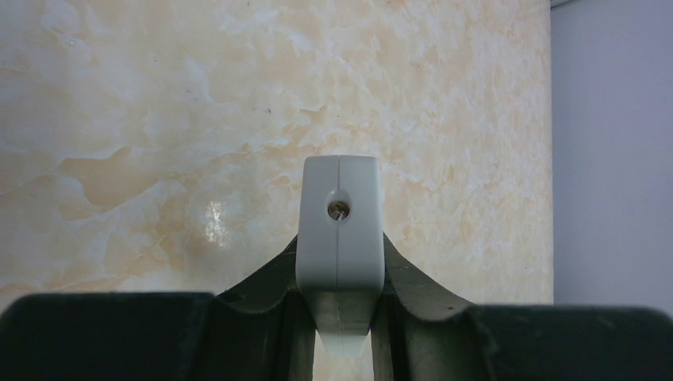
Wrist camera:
<question>Guess how far the remote located at column 340, row 226 is from the lens. Use m. Format: JSON</question>
<answer>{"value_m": 0.083}</answer>
<question>Guess how far pixel column 142, row 101 is from the lens. Use m. Format: JSON</question>
<answer>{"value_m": 0.187}</answer>
<question>Guess how far pixel column 190, row 189 is from the lens. Use m. Format: JSON</question>
<answer>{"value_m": 0.204}</answer>
<question>Guess how far pixel column 301, row 273 is from the lens. Use m. Format: JSON</question>
<answer>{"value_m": 0.079}</answer>
<question>Guess how far pixel column 377, row 123 is from the lens. Use m. Format: JSON</question>
<answer>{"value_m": 0.324}</answer>
<question>Guess how far pixel column 270, row 73 is from the lens. Use m. Format: JSON</question>
<answer>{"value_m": 0.244}</answer>
